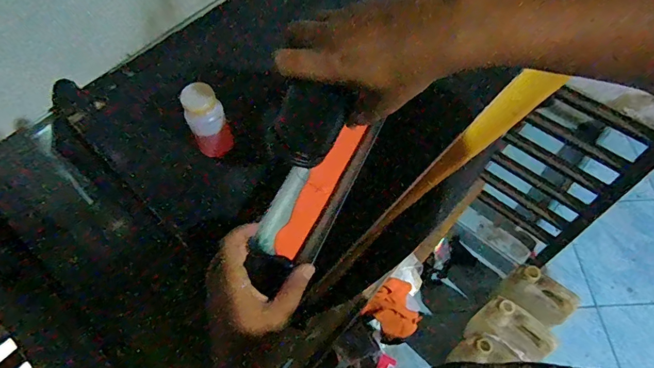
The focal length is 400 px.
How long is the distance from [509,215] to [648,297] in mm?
582

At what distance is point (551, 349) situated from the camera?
1.08 m

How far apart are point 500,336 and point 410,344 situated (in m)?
0.31

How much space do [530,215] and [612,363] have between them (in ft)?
1.82

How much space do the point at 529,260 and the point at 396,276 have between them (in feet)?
2.06

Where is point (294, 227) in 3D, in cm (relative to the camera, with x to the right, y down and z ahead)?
(-3.6, 4.8, 44.5)

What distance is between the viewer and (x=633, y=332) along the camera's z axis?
136.3 centimetres

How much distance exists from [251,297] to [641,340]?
1.55m

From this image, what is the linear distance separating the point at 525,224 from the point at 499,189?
0.15 meters

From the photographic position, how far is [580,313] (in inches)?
54.28

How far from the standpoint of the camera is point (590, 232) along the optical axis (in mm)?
1510

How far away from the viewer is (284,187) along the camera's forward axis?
0.46 m

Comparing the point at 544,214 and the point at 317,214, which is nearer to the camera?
the point at 317,214

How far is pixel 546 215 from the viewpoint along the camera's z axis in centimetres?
127.2

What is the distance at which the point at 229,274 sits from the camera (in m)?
0.37

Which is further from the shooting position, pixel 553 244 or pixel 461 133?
pixel 553 244

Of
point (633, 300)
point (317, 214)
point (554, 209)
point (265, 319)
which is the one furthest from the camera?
point (633, 300)

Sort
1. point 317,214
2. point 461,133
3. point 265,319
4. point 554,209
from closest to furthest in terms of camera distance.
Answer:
point 265,319
point 317,214
point 461,133
point 554,209

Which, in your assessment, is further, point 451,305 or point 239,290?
point 451,305

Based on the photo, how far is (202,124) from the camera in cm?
45.5

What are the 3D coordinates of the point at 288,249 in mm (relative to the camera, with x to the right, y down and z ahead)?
(-41, 69, 428)

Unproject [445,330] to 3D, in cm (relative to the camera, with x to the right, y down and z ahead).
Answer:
(41.1, 50.9, 139.9)

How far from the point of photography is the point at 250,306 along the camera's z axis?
1.180ft
